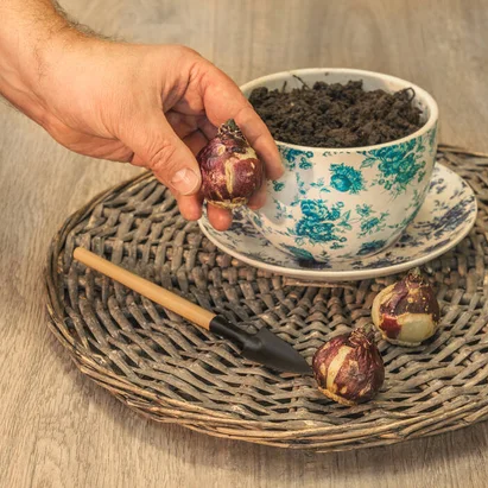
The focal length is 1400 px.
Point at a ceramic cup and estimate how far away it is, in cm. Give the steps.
Pixel: (346, 181)
Edges: (293, 254), (414, 86)
Size in pixels = sqrt((414 - 293)^2 + (254 - 86)^2) = 207 px
Physical size: about 14.6 cm
Distance = focal length * physical size / size in pixels = 1400 * 14.6 / 207 = 98.7 cm
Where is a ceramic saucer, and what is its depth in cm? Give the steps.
Pixel: (400, 257)
Edges: (222, 249), (474, 219)
Size in pixels = sqrt((474 - 222)^2 + (249 - 219)^2) = 254 px
Physical size: about 18.8 cm
Distance = focal length * physical size / size in pixels = 1400 * 18.8 / 254 = 103.6 cm
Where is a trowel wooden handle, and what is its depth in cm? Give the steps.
Pixel: (146, 289)
Edges: (74, 251), (209, 321)
Size in pixels = sqrt((209 - 74)^2 + (321 - 251)^2) = 152 px
Physical size: about 10.7 cm
Distance = focal length * physical size / size in pixels = 1400 * 10.7 / 152 = 98.6 cm
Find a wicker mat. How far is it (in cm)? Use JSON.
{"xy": [426, 388], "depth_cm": 91.7}
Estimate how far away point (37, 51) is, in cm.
97.5
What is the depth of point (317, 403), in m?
0.909
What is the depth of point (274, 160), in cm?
96.1
